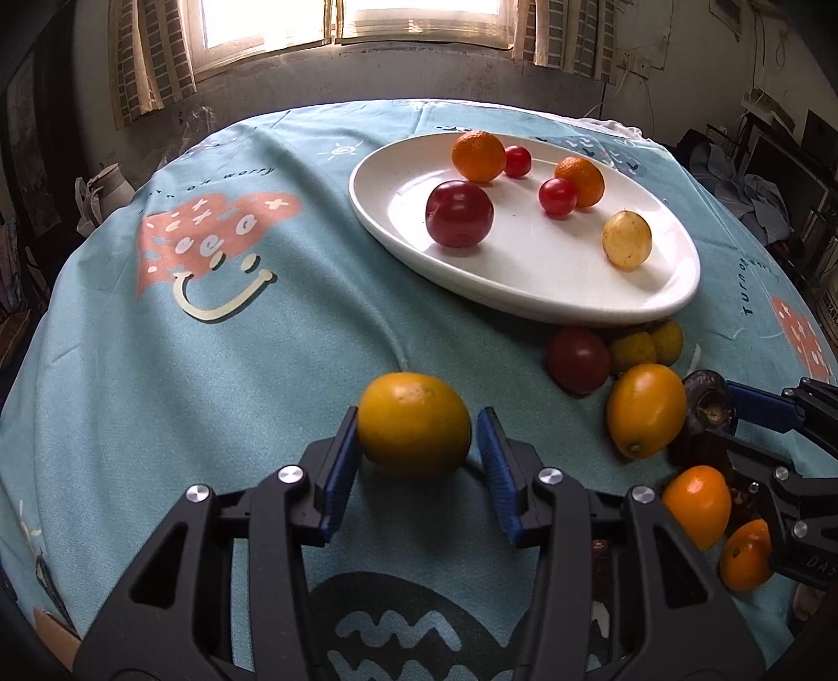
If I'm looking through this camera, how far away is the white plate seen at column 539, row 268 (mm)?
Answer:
about 180 millimetres
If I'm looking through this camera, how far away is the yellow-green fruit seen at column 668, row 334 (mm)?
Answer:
about 133 millimetres
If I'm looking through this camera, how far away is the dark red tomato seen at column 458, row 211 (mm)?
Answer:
about 163 millimetres
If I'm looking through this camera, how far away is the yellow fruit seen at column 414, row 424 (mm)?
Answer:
about 93 millimetres
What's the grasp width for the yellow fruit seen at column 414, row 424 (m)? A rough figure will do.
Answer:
about 0.04 metres
